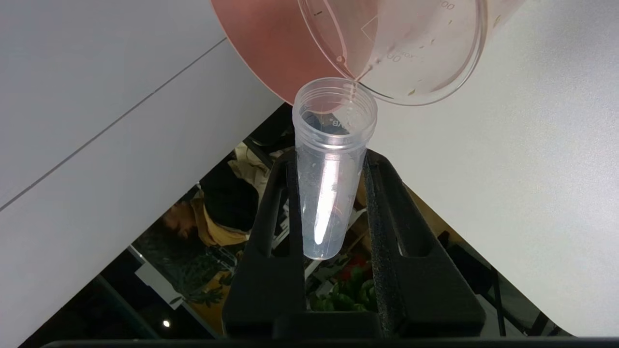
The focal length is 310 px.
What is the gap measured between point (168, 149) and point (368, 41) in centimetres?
42.5

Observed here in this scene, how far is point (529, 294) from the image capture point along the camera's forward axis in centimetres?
38.5

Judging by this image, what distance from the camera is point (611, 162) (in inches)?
7.89

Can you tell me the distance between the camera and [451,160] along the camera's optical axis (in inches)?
12.31

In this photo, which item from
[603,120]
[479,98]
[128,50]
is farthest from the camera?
[128,50]

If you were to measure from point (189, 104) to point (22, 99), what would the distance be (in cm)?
22.8

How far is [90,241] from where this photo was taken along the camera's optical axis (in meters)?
0.542

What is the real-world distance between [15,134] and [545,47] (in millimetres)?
431

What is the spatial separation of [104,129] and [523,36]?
1.387 feet

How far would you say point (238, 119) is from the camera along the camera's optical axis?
684mm

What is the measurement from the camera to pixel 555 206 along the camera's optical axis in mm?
258

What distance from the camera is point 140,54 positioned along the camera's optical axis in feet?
1.108

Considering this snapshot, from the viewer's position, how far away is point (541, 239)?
29.8 cm

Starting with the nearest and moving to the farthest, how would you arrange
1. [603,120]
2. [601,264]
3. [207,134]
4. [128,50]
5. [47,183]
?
[603,120] → [601,264] → [128,50] → [47,183] → [207,134]

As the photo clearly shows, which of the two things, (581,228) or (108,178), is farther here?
(108,178)

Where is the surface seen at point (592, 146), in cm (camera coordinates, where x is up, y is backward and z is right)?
(1.7, -20.1, 18.7)

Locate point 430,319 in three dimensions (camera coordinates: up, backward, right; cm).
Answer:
(-3.0, -6.4, 2.5)

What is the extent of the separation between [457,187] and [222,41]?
1.183 feet

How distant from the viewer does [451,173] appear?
328mm

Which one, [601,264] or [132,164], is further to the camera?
[132,164]

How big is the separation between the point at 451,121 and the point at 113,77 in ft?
1.129

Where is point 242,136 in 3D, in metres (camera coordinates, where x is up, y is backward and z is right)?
(0.087, -0.775, -0.159)

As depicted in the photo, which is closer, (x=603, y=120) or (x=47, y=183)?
(x=603, y=120)
